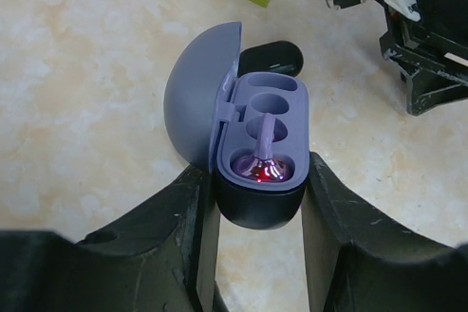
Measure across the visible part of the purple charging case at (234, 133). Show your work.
Real span ~ 4.7 cm
Endpoints: (193, 164), (303, 84)
Apparent span = sqrt((303 - 193)**2 + (164 - 84)**2) = 136 px
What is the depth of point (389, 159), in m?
0.399
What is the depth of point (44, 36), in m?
0.375
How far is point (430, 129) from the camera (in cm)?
41.7
